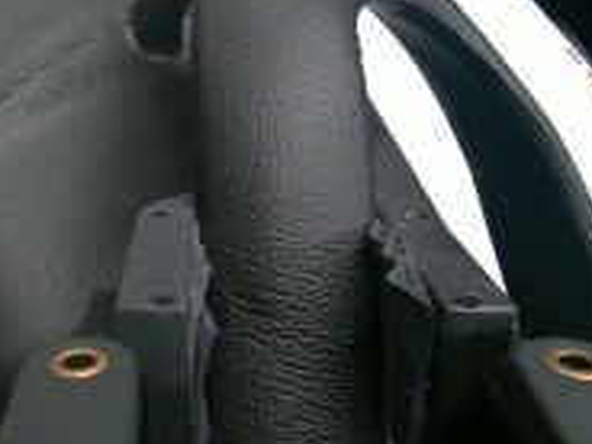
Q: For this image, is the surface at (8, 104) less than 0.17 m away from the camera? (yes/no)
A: Yes
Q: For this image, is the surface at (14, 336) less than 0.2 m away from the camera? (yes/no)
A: Yes
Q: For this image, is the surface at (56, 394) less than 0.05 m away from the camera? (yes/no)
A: No
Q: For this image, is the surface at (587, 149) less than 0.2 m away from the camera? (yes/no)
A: No
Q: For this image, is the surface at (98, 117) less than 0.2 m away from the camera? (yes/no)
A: Yes
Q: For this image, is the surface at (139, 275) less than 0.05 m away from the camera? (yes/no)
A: No
